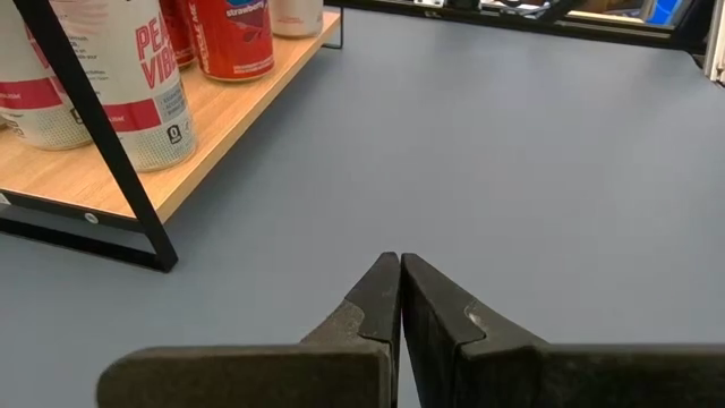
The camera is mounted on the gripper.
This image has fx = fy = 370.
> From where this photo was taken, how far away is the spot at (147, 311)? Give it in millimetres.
208 millimetres
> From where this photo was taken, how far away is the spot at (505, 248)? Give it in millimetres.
262 millimetres
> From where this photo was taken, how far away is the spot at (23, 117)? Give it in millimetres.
219 millimetres
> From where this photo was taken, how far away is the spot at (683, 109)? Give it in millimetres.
450 millimetres
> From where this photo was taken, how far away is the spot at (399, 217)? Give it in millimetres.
279 millimetres
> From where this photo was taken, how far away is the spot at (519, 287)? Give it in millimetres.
237 millimetres
